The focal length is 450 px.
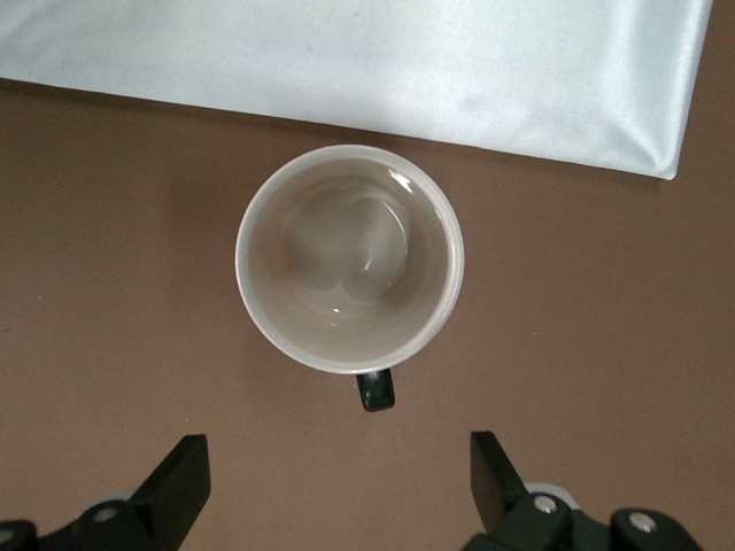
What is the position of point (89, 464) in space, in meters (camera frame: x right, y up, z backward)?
(-0.176, -0.117, -0.276)

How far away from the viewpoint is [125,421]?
0.900 ft

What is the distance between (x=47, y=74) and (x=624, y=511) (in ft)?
1.062

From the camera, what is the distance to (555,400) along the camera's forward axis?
0.292 m

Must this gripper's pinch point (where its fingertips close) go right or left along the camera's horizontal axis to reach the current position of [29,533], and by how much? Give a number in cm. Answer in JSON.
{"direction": "left", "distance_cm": 6.4}

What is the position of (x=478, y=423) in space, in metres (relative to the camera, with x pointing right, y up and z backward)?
(0.071, -0.096, -0.291)

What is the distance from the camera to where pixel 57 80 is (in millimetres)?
245

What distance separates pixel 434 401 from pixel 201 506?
17.4 centimetres

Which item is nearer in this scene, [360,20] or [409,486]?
[360,20]

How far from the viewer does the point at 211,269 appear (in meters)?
0.267

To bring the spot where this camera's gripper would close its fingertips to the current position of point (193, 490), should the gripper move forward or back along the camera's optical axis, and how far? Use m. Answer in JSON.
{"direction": "back", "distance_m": 0.028}

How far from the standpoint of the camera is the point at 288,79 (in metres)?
0.255

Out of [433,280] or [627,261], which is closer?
[433,280]

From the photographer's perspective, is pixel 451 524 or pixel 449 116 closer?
pixel 449 116

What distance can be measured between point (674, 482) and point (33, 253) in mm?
440

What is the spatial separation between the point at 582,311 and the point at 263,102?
0.236m

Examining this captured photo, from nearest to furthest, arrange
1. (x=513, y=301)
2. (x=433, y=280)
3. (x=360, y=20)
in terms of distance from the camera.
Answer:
(x=433, y=280) < (x=360, y=20) < (x=513, y=301)

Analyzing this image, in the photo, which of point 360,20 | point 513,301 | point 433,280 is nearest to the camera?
point 433,280

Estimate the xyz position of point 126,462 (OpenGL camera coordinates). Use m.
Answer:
(-0.153, -0.117, -0.278)

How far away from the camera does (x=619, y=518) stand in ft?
0.321

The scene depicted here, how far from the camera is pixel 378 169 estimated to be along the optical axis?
0.688ft

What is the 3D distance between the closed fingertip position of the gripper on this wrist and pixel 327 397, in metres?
0.120

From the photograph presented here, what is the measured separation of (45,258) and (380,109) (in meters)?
0.216

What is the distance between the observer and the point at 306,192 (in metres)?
0.264

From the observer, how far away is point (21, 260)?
0.258m

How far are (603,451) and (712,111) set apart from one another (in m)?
0.230

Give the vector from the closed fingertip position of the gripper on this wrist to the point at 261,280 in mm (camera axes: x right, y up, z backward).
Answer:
(-40, 58, -45)
